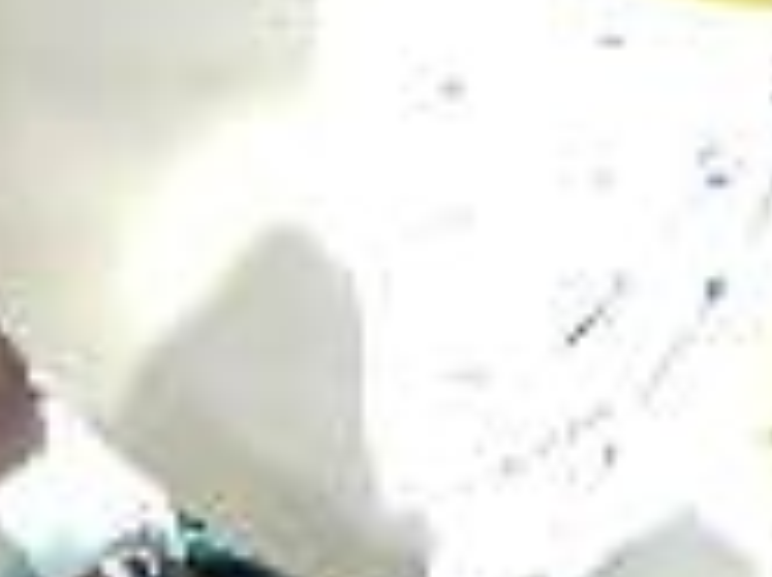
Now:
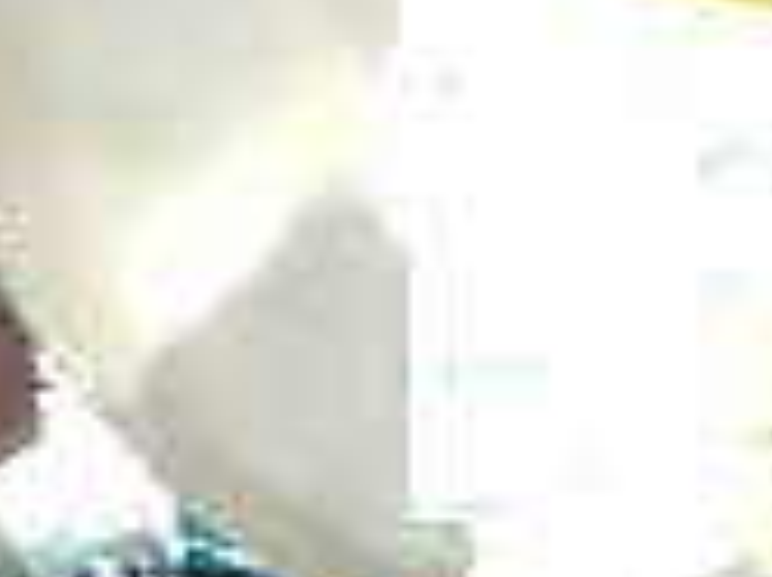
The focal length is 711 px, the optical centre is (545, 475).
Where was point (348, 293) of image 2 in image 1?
[337, 292]
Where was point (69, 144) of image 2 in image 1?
[45, 166]
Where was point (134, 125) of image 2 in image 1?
[104, 146]
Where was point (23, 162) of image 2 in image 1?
[3, 178]
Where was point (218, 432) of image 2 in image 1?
[213, 428]
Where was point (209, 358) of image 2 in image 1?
[201, 357]
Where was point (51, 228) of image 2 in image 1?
[37, 238]
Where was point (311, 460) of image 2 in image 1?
[295, 450]
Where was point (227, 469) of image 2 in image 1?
[224, 463]
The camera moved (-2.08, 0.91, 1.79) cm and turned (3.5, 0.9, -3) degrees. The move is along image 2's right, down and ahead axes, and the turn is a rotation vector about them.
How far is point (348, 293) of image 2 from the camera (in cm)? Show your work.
Match in image 1: (337, 292)
Lens distortion: too large to triangulate
Estimated depth: about 29.0 cm
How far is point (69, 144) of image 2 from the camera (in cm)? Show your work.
Match in image 1: (45, 166)
Lens distortion: too large to triangulate
Estimated depth: about 30.0 cm
